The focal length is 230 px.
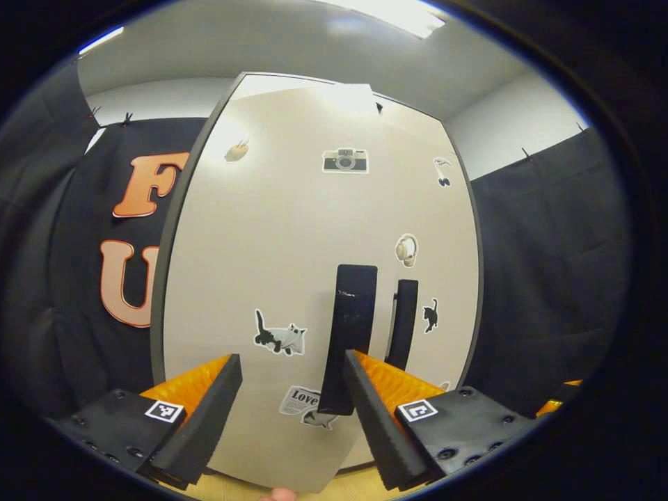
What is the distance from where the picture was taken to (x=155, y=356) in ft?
0.62

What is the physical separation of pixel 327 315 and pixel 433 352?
20.6 centimetres

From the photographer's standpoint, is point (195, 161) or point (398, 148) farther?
point (398, 148)

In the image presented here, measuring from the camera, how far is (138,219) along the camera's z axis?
0.52 metres

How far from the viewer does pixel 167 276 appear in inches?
8.48

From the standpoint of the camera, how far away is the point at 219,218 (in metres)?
0.25

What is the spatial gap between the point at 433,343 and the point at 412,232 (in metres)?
0.20

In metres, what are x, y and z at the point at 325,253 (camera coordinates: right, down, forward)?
(-0.010, 0.004, 0.263)

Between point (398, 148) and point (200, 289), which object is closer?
point (200, 289)

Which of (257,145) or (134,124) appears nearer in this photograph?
(257,145)

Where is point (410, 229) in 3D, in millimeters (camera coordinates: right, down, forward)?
(117, -35, 322)

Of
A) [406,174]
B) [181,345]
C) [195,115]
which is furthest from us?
[195,115]

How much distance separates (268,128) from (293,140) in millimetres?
51

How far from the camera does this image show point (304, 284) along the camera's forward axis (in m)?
0.25

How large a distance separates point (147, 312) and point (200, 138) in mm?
624

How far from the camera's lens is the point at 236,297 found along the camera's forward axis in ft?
0.76

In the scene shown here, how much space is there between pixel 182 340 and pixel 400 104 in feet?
2.19

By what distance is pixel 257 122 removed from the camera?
29.3cm

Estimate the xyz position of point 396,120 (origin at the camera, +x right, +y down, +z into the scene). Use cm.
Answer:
(14.7, -30.7, 38.5)

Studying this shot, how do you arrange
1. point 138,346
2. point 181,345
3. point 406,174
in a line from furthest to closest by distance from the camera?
point 138,346
point 406,174
point 181,345

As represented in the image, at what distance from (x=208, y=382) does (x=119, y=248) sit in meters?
0.74

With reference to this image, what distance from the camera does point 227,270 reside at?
9.31 inches

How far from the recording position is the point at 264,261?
0.25m
